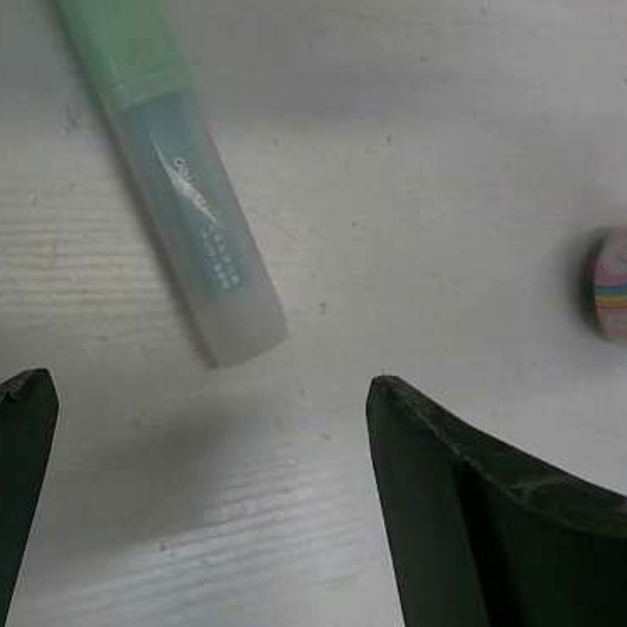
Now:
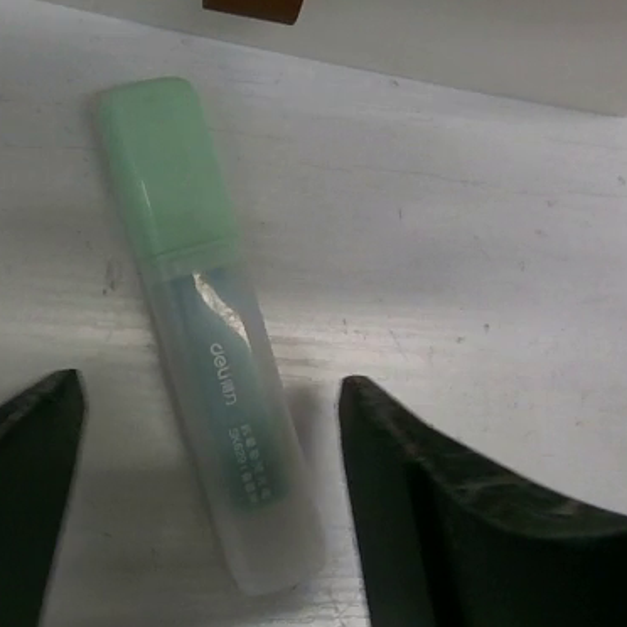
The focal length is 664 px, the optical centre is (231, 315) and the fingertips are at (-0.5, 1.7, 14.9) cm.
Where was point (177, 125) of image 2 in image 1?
out of view
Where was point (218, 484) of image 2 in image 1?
[194, 282]
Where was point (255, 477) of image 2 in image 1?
[224, 267]
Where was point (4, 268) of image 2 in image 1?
out of view
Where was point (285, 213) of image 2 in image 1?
[216, 49]
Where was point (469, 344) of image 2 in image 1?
[376, 154]
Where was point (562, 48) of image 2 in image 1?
out of view
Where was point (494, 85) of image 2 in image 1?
out of view
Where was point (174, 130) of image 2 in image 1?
out of view
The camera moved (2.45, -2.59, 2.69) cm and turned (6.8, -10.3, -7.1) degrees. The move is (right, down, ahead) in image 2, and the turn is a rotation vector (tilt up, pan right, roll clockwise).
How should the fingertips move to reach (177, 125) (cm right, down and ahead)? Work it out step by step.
Match in image 1: out of view, so can't triangulate
Depth ≈ 15.5 cm
Right of the camera = (x - centre x) × depth / focal length = (177 - 231) × 15.5 / 664 = -1.3 cm
Down from the camera = (y - centre y) × depth / focal length = (125 - 315) × 15.5 / 664 = -4.4 cm
From the fingertips = (right, down, depth) - fingertips = (-1.3, -4.4, 15.5) - (-0.5, 1.7, 14.9) = (-0.8, -6.1, 0.6) cm
Between the fingers? no
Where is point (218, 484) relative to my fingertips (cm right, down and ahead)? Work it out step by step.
Match in image 1: (194, 282)
Lens distortion: small
With the camera's turn undone = (194, 282) rotated by (-6.8, 10.3, 7.1) degrees = (313, 364)
Disparity in y = 364 - 484 = -120 px
Pixels from centre = 364 - 315 = 49 px
Depth = (focal length × move down - pixels from centre × move ahead) / disparity = (664 × (-2.59) - 49 × 2.69) / (-120) = (-1719.76 - 131.81) / (-120) = -1851.57 / (-120) = 15.4 cm
Right of the camera = (x - centre x) × depth / focal length = (218 - 231) × 15.4 / 664 = -0.3 cm
Down from the camera = (y - centre y) × depth / focal length = (484 - 315) × 15.4 / 664 = 3.9 cm
From the fingertips = (right, down, depth) - fingertips = (-0.3, 3.9, 15.4) - (-0.5, 1.7, 14.9) = (0.2, 2.2, 0.5) cm
Between the fingers? maybe
